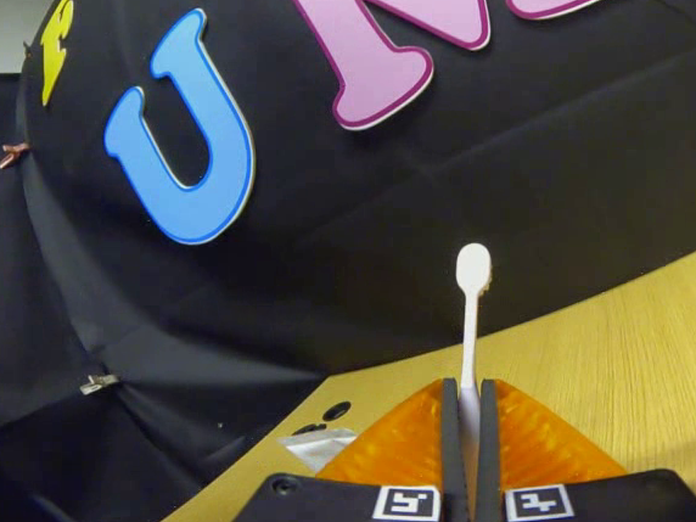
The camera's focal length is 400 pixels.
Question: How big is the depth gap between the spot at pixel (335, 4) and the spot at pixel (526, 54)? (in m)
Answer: 0.042 metres

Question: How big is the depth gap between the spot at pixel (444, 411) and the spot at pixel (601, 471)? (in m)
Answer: 0.047 metres

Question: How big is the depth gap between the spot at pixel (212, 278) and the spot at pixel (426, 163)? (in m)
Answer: 0.238 metres

